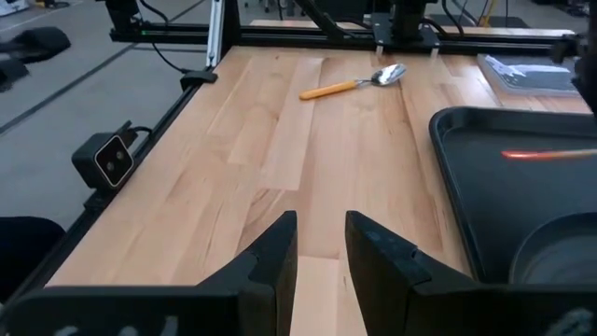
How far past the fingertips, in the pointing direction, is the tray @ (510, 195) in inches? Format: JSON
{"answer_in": 7.7}
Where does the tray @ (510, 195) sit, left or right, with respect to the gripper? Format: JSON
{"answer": "right"}
